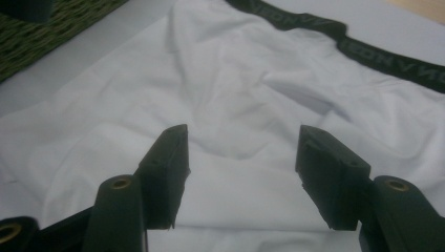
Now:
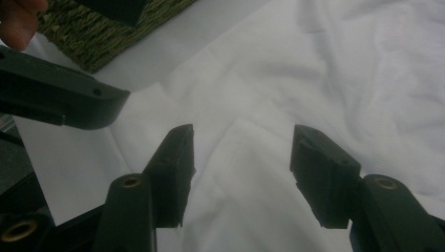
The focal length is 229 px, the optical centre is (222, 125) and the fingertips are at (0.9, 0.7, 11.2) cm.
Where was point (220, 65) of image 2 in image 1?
[102, 82]
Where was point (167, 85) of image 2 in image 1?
[54, 102]
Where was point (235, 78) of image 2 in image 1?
[113, 91]
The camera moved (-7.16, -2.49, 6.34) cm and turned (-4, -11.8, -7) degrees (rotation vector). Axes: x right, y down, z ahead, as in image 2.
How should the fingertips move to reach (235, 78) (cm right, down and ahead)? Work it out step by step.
Match in image 1: (113, 91)
Lens distortion: small
With the camera's turn undone = (113, 91) rotated by (4, 11.8, 7) degrees = (171, 68)
Shift in x = 171 − 235 = -64 px
Pixels from centre = 171 − 222 = -51 px
Depth = (focal length × move right − pixels from centre × move ahead) ÷ shift = (229 × (-7.16) − (-51) × 6.34) ÷ (-64) = (-1639.64 − (-323.34)) ÷ (-64) = -1316.3 ÷ (-64) = 20.6 cm
Right of the camera = (x − centre x) × depth ÷ focal length = (235 − 222) × 20.6 ÷ 229 = 1.2 cm
Down from the camera = (y − centre y) × depth ÷ focal length = (78 − 125) × 20.6 ÷ 229 = -4.2 cm
From the fingertips = (right, down, depth) − fingertips = (1.2, -4.2, 20.6) − (0.9, 0.7, 11.2) = (0.3, -4.9, 9.4) cm
Between the fingers? no
